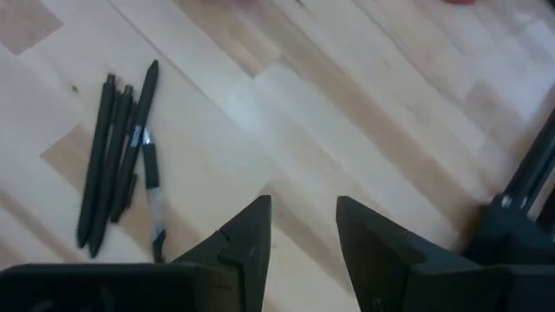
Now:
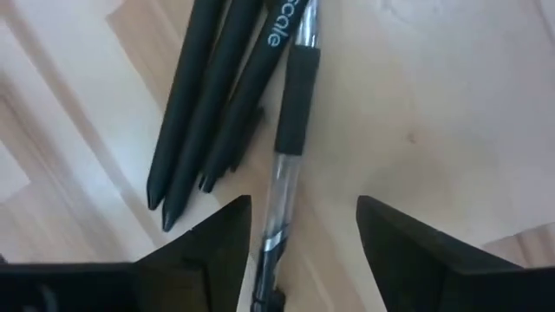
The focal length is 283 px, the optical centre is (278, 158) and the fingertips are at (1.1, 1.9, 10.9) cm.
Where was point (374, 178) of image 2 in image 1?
[185, 174]
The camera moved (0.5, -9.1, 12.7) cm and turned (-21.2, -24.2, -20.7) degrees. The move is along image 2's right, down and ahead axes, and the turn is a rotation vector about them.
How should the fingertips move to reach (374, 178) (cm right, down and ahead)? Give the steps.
Same point in image 1: (185, 174)
Lens distortion: small
With the camera's turn undone = (185, 174) rotated by (21.2, 24.2, 20.7) degrees = (325, 55)
Shift in y = 55 - 178 = -123 px
Pixels from centre = 55 - 158 = -103 px
Depth = (focal length * move down - pixels from centre * move ahead) / shift = (283 * (-9.1) - (-103) * 12.7) / (-123) = (-2575.3 - (-1308.1)) / (-123) = -1267.2 / (-123) = 10.3 cm
Right of the camera = (x - centre x) * depth / focal length = (374 - 278) * 10.3 / 283 = 3.5 cm
Down from the camera = (y - centre y) * depth / focal length = (178 - 158) * 10.3 / 283 = 0.7 cm
Offset = (right, down, depth) - fingertips = (3.5, 0.7, 10.3) - (1.1, 1.9, 10.9) = (2.4, -1.2, -0.6) cm
Would the fingertips close on that exact spot? maybe
